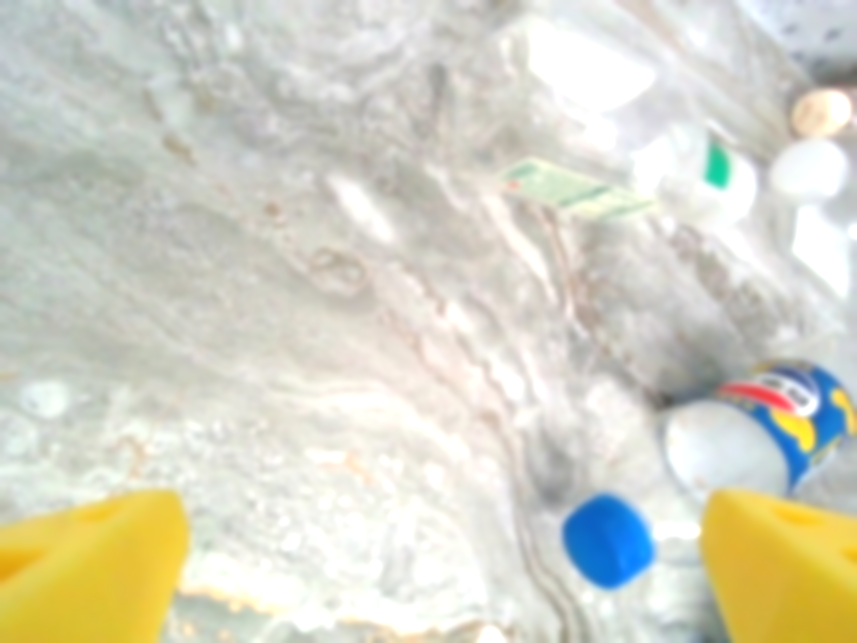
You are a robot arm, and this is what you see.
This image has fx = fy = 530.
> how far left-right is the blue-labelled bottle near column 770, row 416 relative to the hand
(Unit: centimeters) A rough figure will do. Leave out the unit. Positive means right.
15
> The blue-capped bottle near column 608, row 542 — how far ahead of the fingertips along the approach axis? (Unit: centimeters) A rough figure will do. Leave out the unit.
7
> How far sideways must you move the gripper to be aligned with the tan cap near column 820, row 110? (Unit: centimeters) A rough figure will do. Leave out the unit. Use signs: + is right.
27
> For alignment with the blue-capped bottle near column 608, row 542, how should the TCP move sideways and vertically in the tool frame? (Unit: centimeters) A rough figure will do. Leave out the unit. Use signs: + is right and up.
[6, -8]
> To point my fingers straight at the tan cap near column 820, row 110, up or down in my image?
up
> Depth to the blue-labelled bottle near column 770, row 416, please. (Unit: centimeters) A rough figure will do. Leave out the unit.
23
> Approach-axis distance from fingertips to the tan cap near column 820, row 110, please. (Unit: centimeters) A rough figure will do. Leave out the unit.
34
